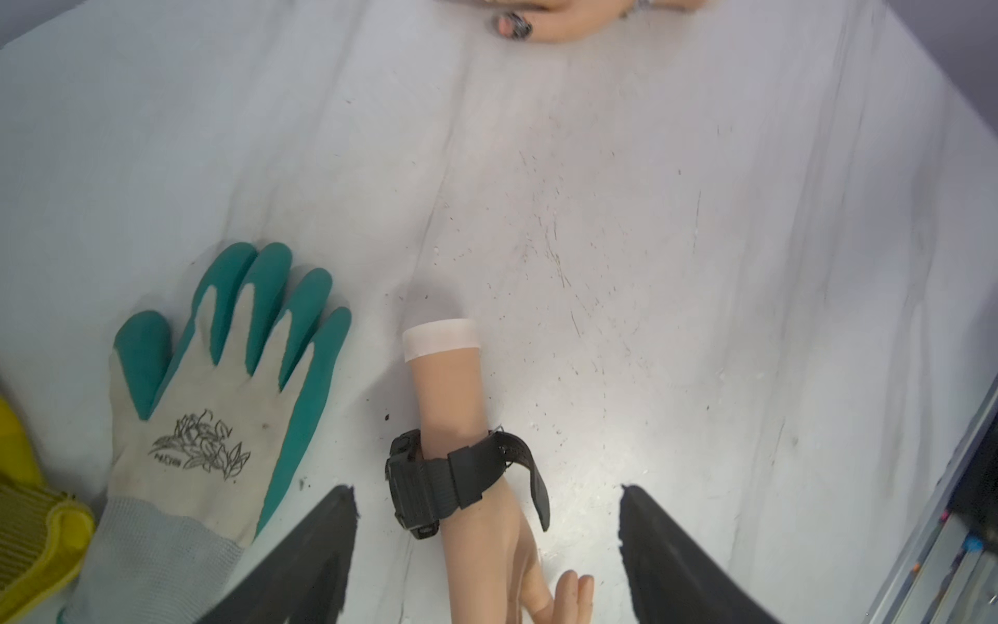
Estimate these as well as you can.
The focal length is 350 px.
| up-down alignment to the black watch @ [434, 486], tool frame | 6.7 cm down |
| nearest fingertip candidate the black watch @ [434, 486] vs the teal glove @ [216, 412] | the black watch |
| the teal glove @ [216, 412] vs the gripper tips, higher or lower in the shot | higher |
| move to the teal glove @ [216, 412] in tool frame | 16.1 cm left / 5.6 cm down / 9.5 cm forward |
